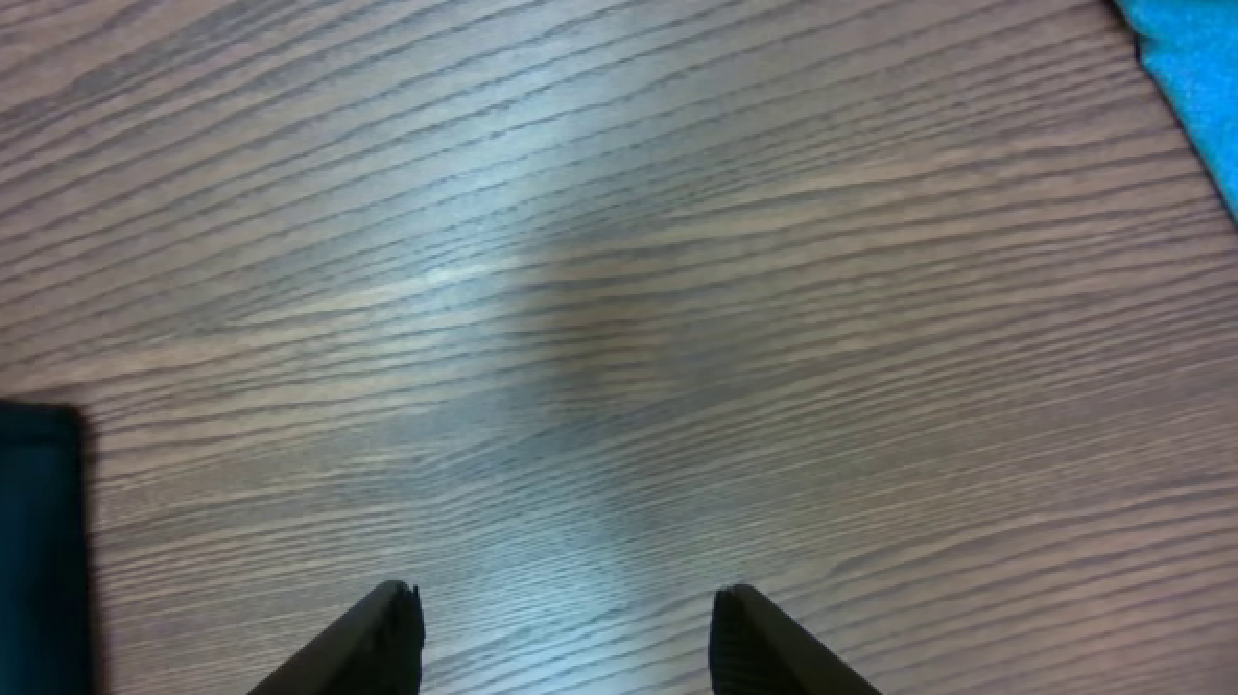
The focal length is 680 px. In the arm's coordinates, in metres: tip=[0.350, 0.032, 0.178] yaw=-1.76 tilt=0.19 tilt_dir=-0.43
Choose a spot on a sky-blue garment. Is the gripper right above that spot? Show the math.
Sky-blue garment: at (1203, 92)
Spot straight below the gripper: (545, 349)
Gap right in the picture ≈ 0.245 m
Gap up in the picture ≈ 0.098 m
Picture right, in the arm's axes = (cos(yaw), sin(yaw)) = (cos(-1.76), sin(-1.76)) = (-0.188, -0.982)
Picture up, in the arm's axes = (-sin(yaw), cos(yaw)) = (0.982, -0.188)
Move = gap right * picture right + gap up * picture up = 0.245 * (-0.188, -0.982) + 0.098 * (0.982, -0.188) = (0.050, -0.259) m
New position = tip + move = (0.350, 0.032) + (0.050, -0.259) = (0.400, -0.227) m
Length of the move = sqrt(0.050^2 + (-0.259)^2) = 0.264 m
Lined up (within 0.02 m)? 0.264 >= 0.02, so no
